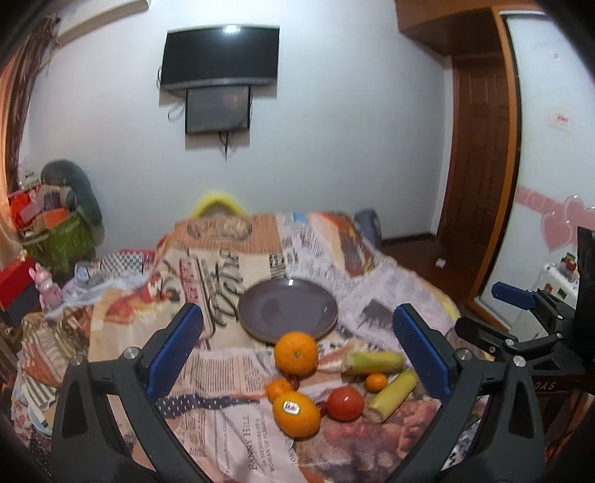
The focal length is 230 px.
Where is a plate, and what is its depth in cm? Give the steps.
Pixel: (275, 307)
Endpoints: (238, 314), (336, 305)
Span in the image = sqrt((336 - 238)^2 + (314 - 305)^2) = 98 px
True span: about 19.3 cm
Distance = focal length * true span / span in the image = 230 * 19.3 / 98 = 45.3 cm
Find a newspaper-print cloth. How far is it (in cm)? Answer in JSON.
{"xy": [218, 411], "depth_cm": 22.8}
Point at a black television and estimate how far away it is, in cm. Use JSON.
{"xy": [222, 54], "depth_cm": 98.7}
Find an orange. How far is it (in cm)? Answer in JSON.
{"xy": [296, 415], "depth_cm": 19.3}
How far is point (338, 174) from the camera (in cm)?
163.1
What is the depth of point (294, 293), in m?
0.49
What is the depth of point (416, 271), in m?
1.69
